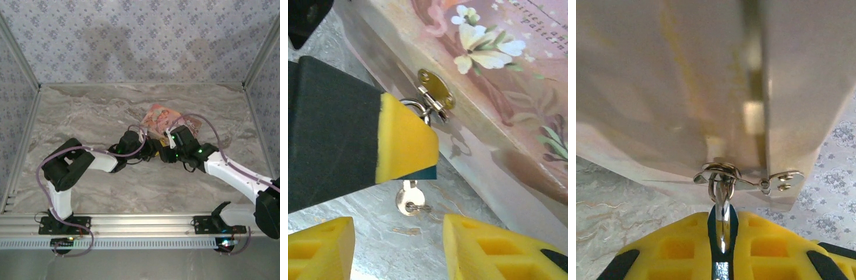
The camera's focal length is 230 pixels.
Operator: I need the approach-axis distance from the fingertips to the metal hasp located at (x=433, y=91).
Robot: about 4.8 cm
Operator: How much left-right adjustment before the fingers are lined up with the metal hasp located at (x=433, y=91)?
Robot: right 1.8 cm
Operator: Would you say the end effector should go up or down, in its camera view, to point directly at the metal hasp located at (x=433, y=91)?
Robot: up
